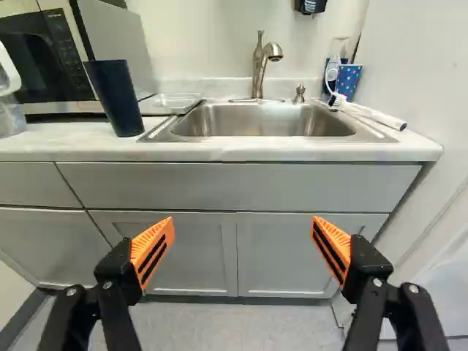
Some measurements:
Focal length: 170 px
1. A crop window is centered on the blue dotted cup seen at (349, 81). To re-center it on the dark tumbler-like cup seen at (118, 99), which way should it slide, left or right?
left
2. In 'from the camera, the blue dotted cup seen at (349, 81) is on the ___ of the dark tumbler-like cup seen at (118, 99)', which option is correct, right or left?
right
